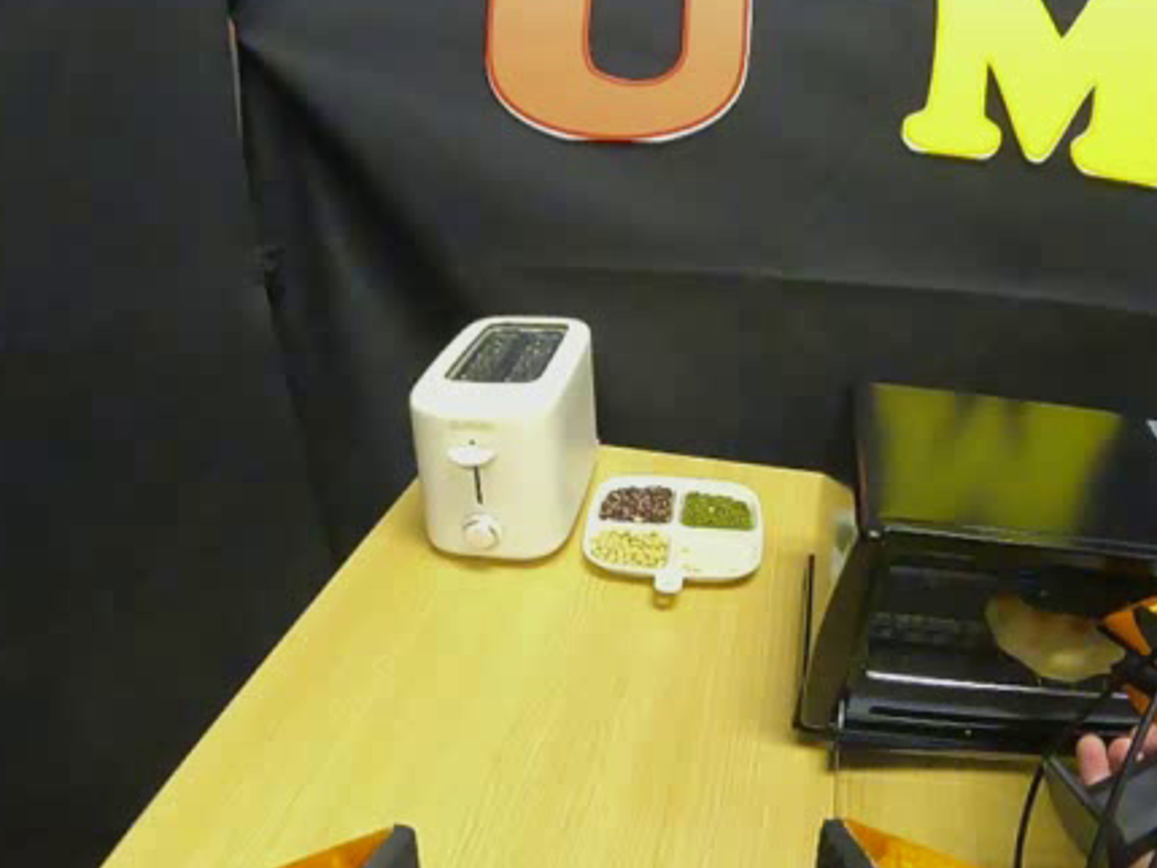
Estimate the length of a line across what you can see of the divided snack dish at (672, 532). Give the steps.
Actual span ≈ 14.4 cm
Edges: (583, 536), (761, 536)
Apparent span = 761 − 583 = 178 px
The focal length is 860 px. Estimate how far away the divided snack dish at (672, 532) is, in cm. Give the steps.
Distance = focal length × actual span / apparent span = 860 × 14.4 / 178 = 69.6 cm
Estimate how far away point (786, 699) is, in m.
0.551
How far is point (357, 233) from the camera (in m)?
0.836
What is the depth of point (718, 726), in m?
0.529
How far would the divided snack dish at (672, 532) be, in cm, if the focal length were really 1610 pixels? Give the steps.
Distance = focal length × actual span / apparent span = 1610 × 14.4 / 178 = 130.2 cm
